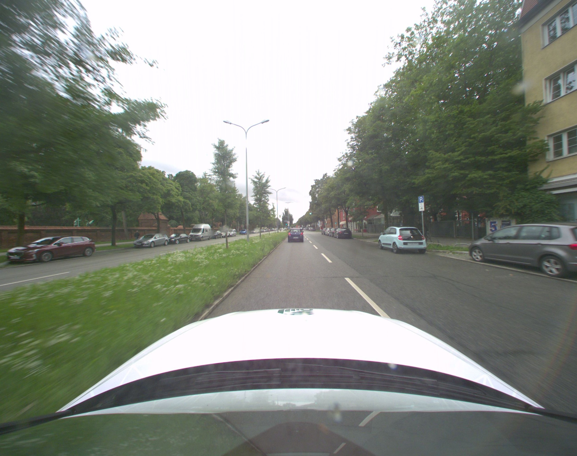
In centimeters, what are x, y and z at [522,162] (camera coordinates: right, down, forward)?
(1383, -380, 1300)

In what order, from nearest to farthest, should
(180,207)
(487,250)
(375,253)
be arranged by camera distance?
(487,250) → (375,253) → (180,207)

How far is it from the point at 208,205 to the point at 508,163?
41530 millimetres

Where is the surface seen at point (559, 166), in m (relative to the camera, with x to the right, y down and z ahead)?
(13.87, -3.09, 11.20)

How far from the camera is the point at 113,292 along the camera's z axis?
3.78 m

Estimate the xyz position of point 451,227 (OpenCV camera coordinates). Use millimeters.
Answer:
(14601, 50, 19859)

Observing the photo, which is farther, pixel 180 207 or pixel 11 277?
pixel 180 207

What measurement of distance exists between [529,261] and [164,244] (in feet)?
97.1

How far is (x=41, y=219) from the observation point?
5144 centimetres

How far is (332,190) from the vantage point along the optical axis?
35.7 meters

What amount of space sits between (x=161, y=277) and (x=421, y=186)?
20445 mm

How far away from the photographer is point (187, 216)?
203 ft

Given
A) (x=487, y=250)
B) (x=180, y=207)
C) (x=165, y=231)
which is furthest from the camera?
(x=165, y=231)

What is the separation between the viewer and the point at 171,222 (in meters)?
49.6

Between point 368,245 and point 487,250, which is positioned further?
point 368,245

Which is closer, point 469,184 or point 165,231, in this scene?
point 469,184

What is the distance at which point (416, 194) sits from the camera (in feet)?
63.5

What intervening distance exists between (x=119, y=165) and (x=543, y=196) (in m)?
18.4

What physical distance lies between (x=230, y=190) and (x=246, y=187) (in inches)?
233

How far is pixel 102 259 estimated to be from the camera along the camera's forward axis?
14.6 meters

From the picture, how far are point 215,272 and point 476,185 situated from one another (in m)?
18.5

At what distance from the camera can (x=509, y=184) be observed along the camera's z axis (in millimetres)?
13096

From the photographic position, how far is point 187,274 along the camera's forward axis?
5.58 meters
